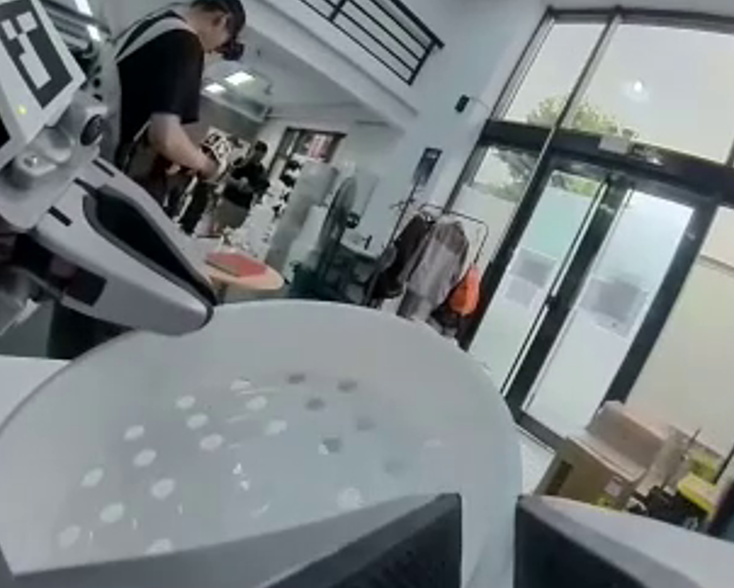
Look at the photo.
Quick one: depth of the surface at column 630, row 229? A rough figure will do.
The camera is 244 cm from the surface at column 630, row 229.
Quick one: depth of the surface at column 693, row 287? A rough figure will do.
The camera is 196 cm from the surface at column 693, row 287.
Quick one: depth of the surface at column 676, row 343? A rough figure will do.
The camera is 198 cm from the surface at column 676, row 343.
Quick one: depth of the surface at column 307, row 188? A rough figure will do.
The camera is 514 cm from the surface at column 307, row 188.
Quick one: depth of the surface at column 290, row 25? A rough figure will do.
The camera is 352 cm from the surface at column 290, row 25.
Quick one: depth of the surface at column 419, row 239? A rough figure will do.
The camera is 346 cm from the surface at column 419, row 239.
